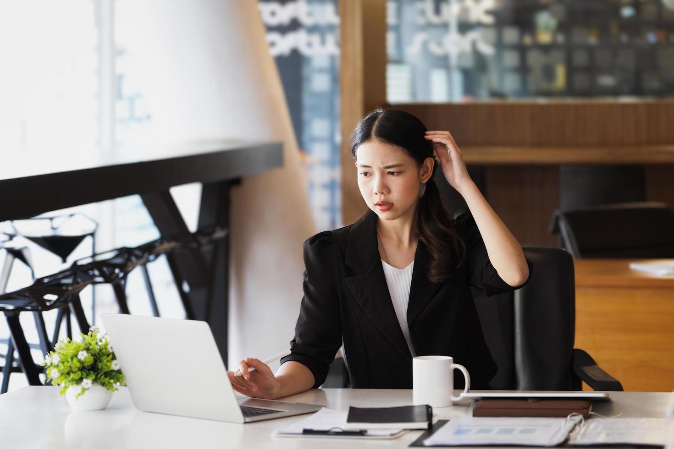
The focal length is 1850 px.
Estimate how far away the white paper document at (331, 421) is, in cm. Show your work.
Edge pixels: (280, 428), (405, 431)
Physical size: about 23.4 cm
Size in pixels = sqrt((405 - 280)^2 + (431 - 428)^2) = 125 px
Distance = focal length * physical size / size in pixels = 1850 * 23.4 / 125 = 346.3 cm
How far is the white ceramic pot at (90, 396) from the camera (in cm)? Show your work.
Edge pixels: (65, 397), (113, 392)
Physical size: about 9.5 cm
Size in pixels = sqrt((113 - 65)^2 + (397 - 392)^2) = 48 px
Distance = focal length * physical size / size in pixels = 1850 * 9.5 / 48 = 366.1 cm
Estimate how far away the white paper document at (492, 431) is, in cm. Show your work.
Edge pixels: (433, 433), (571, 431)
Physical size: about 25.2 cm
Size in pixels = sqrt((571 - 433)^2 + (433 - 431)^2) = 138 px
Distance = focal length * physical size / size in pixels = 1850 * 25.2 / 138 = 337.8 cm
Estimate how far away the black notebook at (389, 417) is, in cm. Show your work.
Edge pixels: (346, 417), (432, 417)
Physical size: about 16.2 cm
Size in pixels = 432 - 346 = 86 px
Distance = focal length * physical size / size in pixels = 1850 * 16.2 / 86 = 348.5 cm
